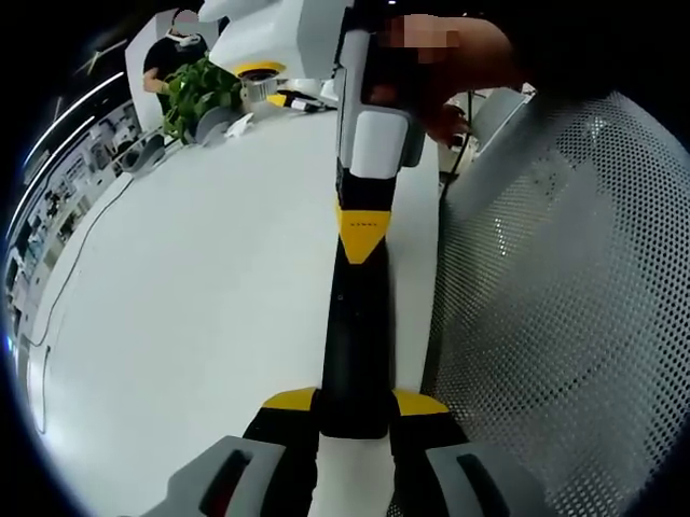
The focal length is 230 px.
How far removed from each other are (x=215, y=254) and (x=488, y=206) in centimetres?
24.8

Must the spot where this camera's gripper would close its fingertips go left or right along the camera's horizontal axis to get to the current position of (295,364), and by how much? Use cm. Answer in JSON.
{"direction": "left", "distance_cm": 3.6}

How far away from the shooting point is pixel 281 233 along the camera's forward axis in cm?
20.0

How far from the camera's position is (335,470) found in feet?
0.310

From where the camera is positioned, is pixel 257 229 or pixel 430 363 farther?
pixel 257 229

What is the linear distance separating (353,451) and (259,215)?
22.2 centimetres

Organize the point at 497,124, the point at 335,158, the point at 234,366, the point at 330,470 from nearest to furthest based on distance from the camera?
1. the point at 330,470
2. the point at 234,366
3. the point at 335,158
4. the point at 497,124

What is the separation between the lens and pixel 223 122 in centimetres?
36.9

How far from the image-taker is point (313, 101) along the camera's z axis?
41.9 centimetres

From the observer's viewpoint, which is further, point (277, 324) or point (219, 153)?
point (219, 153)

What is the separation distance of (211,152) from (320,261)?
15.82 inches

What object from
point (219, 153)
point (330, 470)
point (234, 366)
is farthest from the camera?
point (219, 153)

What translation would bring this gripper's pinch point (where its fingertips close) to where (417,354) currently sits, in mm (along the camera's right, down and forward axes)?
(41, 0, 10)

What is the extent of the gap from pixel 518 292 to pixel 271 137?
450mm

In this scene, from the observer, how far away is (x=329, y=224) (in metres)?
0.204

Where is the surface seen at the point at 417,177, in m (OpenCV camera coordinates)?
(0.075, -0.119, 0.252)

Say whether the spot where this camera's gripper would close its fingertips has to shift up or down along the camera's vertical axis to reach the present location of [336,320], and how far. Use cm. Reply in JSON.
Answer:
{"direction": "up", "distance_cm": 2.3}

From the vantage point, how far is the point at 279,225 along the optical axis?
0.206 meters

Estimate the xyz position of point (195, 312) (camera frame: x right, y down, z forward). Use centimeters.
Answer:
(-13.3, 3.1, 15.3)

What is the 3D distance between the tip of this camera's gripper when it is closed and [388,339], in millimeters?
27

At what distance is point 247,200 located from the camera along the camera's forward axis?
0.233 metres

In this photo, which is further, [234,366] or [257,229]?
[257,229]

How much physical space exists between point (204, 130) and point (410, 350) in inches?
22.41

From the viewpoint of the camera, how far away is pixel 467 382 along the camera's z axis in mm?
117

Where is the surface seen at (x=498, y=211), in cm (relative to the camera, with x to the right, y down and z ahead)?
(10.9, -4.9, 14.5)

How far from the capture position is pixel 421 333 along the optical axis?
0.467ft

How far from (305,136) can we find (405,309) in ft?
1.155
